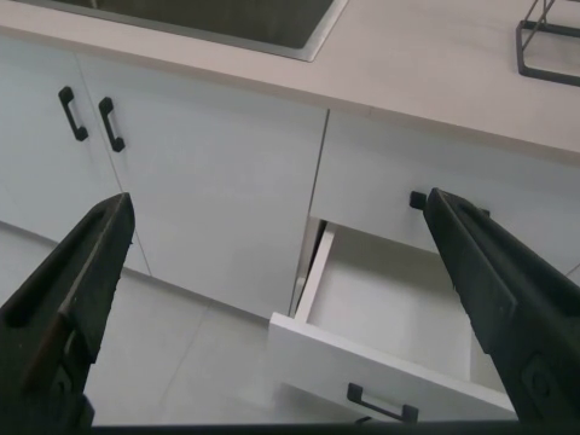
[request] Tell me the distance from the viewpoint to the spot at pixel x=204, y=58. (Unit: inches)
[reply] Around 19.8 in
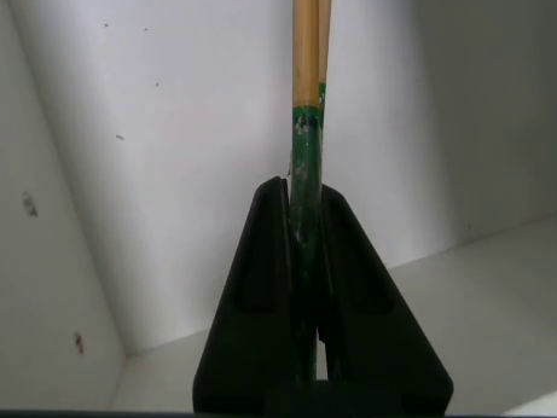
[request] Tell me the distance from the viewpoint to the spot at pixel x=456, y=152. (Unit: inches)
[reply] Around 10.2 in
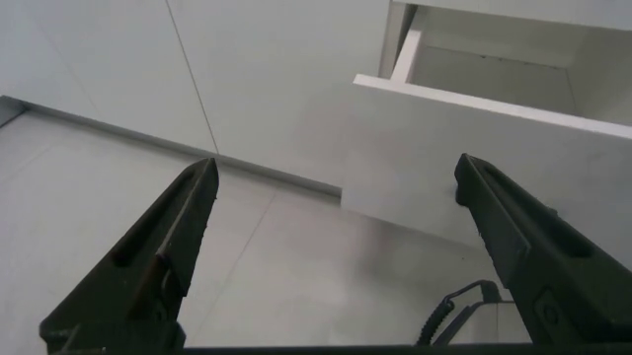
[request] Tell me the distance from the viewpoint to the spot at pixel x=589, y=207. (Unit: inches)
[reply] Around 10.8 in
